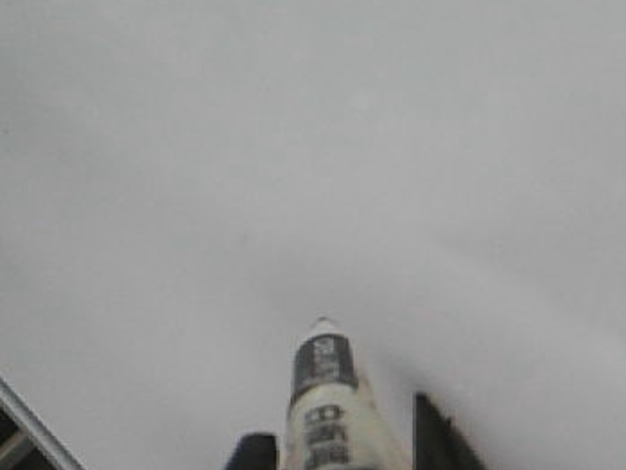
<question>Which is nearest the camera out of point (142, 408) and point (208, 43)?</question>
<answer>point (208, 43)</answer>
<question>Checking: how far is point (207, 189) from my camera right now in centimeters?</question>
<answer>31.7 cm</answer>
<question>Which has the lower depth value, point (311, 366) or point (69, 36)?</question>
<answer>point (311, 366)</answer>
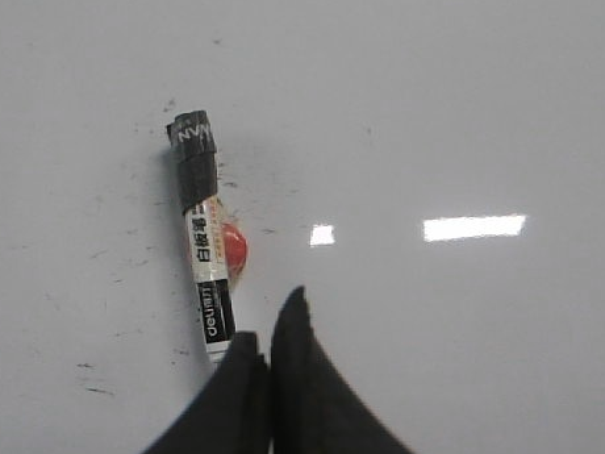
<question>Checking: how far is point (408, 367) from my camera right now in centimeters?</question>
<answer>32.3 cm</answer>
